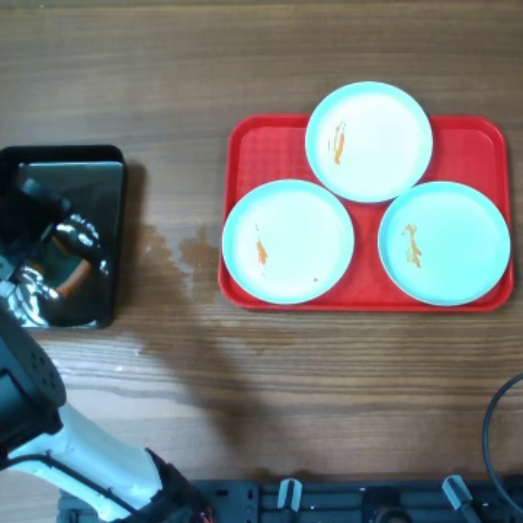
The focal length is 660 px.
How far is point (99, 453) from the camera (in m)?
0.59
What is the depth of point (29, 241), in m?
0.79
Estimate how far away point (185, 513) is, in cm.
73.5
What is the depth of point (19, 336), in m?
0.50
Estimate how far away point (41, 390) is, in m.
0.48
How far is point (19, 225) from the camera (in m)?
0.76
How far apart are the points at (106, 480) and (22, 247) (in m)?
0.33
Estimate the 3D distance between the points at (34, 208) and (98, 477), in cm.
37.1
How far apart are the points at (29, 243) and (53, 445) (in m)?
0.35
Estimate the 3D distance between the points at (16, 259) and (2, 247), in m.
0.05
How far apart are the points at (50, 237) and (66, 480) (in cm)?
35.5
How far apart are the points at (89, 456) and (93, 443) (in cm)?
1.9
